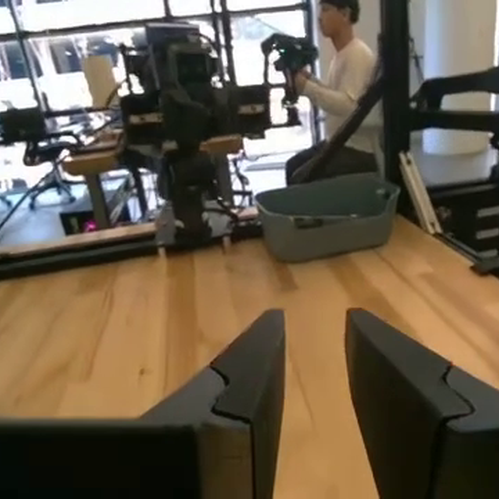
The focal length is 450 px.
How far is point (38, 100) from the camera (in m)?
4.304
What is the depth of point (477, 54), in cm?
390.0
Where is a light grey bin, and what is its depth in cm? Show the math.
Location: (305, 222)
Endpoints: (263, 230), (395, 204)
Span in the image = √((395 − 263)² + (230 − 204)²) = 135 px
True span ≈ 19.3 cm
Distance from the camera = focal length × true span ÷ span in the image = 450 × 19.3 ÷ 135 = 64.3 cm
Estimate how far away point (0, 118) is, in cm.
418.0
